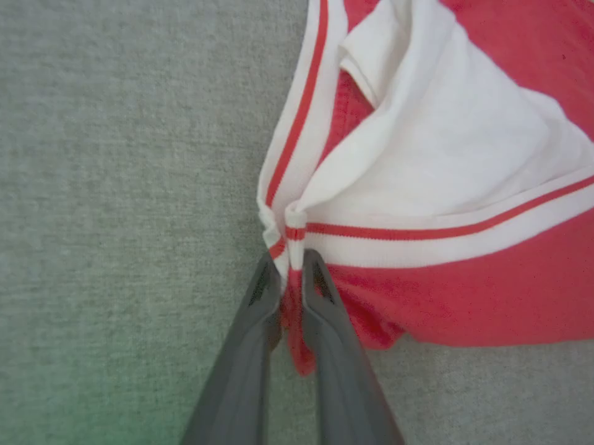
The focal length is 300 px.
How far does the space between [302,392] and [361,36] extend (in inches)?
4.68

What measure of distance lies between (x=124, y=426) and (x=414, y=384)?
9.2 cm

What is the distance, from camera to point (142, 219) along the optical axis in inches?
3.52

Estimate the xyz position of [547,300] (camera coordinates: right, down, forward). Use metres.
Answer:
(0.107, 0.033, 0.127)

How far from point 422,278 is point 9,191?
129 millimetres

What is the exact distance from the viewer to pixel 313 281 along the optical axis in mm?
84

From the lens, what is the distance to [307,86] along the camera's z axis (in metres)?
0.108

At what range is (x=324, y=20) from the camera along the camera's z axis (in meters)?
0.114

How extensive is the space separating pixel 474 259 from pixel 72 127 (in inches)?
5.61

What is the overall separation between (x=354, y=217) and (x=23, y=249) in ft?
0.313

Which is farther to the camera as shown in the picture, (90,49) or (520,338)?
(520,338)

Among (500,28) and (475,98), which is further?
(500,28)

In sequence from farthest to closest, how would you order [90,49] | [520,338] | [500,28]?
[500,28]
[520,338]
[90,49]

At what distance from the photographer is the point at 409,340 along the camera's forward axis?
0.109 meters

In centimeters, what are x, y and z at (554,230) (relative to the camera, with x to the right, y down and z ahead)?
(11.2, 0.4, 12.8)

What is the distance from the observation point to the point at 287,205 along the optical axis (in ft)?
0.318

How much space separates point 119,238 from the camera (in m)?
0.087

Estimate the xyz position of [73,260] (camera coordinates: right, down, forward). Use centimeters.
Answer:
(-6.1, 1.0, 8.4)

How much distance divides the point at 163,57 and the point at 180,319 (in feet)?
0.276

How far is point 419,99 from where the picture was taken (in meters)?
0.094

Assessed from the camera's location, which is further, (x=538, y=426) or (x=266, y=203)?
(x=538, y=426)

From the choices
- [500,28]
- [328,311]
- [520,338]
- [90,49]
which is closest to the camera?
[328,311]

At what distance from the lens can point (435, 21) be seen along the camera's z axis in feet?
0.297
